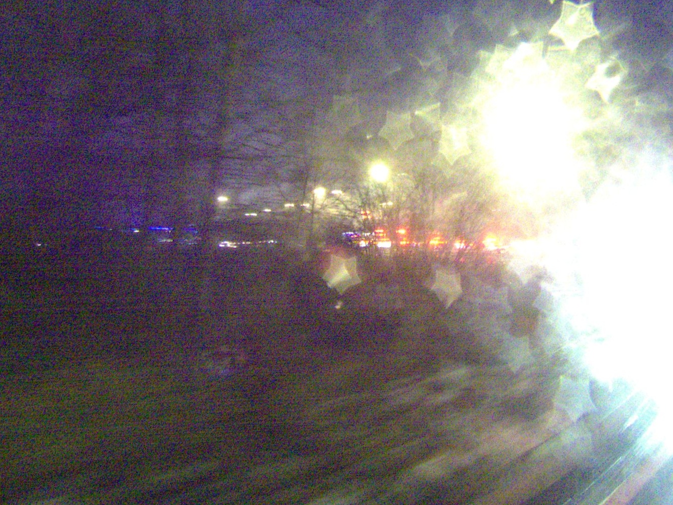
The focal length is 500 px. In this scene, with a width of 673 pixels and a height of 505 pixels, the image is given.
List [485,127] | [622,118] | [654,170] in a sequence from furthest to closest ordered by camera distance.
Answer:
[654,170]
[485,127]
[622,118]

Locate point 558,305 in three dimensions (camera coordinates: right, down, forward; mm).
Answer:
(3206, 738, 6941)

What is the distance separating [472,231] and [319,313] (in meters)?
5.12

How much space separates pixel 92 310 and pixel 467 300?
155 inches

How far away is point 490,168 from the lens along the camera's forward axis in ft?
35.6

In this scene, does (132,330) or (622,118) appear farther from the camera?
(132,330)

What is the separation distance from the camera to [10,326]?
4.80 meters

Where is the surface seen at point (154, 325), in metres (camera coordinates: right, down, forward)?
(-3.01, 1.16, 8.77)

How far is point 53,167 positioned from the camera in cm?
551

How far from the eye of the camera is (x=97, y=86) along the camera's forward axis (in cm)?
543

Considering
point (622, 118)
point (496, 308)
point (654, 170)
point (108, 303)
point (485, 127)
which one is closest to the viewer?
point (108, 303)

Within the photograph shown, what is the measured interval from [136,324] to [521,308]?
9.51 m

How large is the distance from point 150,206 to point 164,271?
70 cm

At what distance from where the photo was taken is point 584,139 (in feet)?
23.8

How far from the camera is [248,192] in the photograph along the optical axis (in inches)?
307

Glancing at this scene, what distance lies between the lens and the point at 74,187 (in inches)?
215

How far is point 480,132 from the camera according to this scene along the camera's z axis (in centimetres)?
1125

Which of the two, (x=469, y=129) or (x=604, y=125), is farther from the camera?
(x=469, y=129)

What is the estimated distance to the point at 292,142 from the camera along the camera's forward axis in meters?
7.51

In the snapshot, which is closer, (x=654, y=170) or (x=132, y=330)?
(x=132, y=330)

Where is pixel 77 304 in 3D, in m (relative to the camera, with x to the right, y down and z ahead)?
(-2.40, 0.46, 4.97)

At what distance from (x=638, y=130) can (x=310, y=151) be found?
505cm

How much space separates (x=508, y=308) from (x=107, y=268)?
16.1ft
